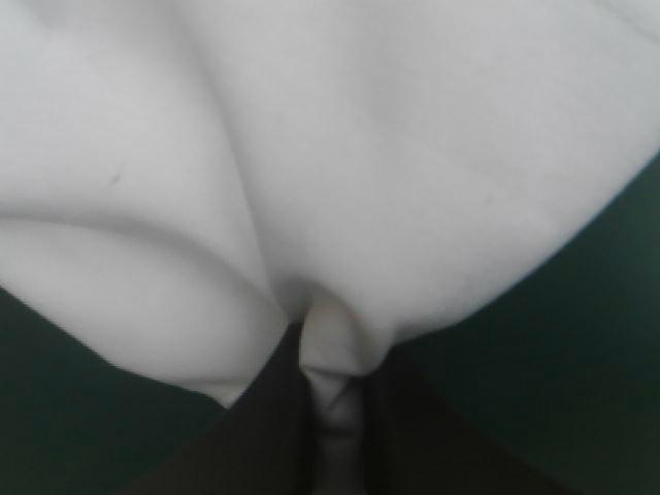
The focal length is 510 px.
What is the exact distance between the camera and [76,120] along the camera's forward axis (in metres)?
0.131

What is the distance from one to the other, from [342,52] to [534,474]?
0.290 feet

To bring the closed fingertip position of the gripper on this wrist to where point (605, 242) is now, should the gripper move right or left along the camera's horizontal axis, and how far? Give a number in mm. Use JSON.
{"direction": "right", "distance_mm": 53}

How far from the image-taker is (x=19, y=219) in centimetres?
13.9

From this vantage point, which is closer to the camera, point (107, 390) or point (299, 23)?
point (299, 23)

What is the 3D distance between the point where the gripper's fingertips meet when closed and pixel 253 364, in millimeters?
26

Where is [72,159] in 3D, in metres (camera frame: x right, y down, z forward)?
(-0.066, -0.017, 0.132)

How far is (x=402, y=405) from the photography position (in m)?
0.082

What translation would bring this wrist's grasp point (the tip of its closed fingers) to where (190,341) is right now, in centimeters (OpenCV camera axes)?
(-3.9, 0.0, 1.5)

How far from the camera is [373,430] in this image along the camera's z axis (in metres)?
0.098

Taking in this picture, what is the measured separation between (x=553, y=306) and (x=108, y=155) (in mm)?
111

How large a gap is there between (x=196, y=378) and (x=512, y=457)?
3.76 inches

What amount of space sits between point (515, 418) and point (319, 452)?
4.4cm

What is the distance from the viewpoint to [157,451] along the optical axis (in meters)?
0.155

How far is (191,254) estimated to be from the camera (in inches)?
5.23

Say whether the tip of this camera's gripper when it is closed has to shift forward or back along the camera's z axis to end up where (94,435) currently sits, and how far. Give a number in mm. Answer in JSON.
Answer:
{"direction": "forward", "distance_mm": 40}

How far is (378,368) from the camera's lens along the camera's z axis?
0.096 meters

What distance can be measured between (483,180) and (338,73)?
40mm

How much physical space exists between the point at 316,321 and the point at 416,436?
45 mm

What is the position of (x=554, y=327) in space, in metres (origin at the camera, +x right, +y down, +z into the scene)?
(0.047, 0.022, 0.108)

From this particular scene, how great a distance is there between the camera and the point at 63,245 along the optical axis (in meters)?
0.141

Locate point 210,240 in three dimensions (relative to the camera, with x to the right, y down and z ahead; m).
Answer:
(-0.030, 0.004, 0.130)

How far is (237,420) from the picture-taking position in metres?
0.078

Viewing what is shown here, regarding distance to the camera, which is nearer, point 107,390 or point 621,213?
point 621,213
